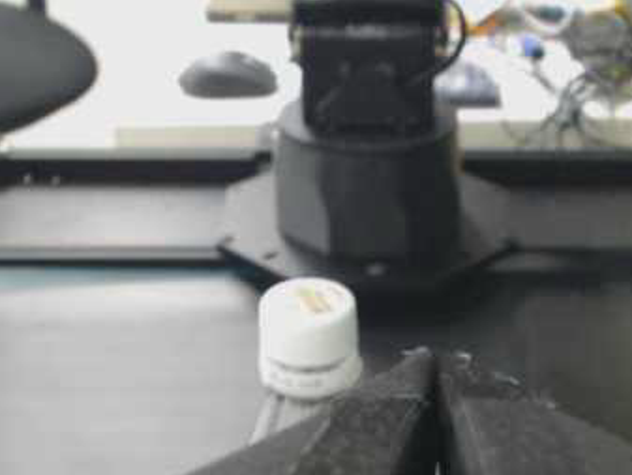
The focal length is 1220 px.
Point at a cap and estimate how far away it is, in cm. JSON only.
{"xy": [308, 329], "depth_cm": 38.0}
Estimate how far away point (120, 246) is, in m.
0.86
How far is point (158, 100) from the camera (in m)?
1.19
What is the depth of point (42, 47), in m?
1.71
